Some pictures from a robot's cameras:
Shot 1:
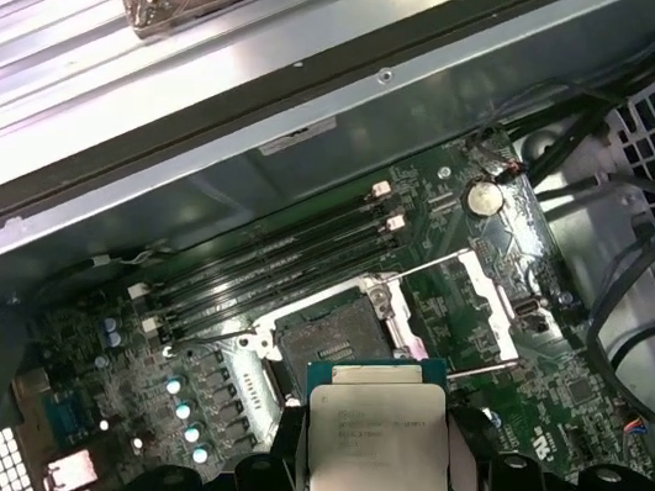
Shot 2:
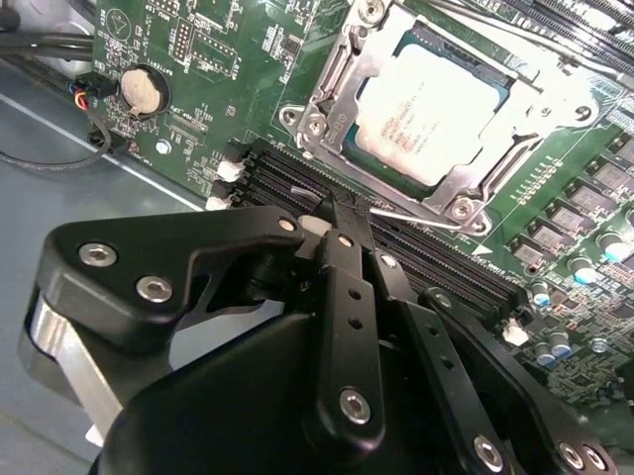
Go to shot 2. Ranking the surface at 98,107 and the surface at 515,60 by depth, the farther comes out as the surface at 98,107.
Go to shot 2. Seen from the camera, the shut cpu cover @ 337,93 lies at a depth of 152 mm.
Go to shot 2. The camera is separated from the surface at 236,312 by 107 mm.
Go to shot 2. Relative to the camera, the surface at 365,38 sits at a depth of 139 mm.
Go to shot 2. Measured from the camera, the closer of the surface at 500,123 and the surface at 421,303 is the surface at 421,303.
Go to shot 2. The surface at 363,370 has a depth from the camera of 70 mm.
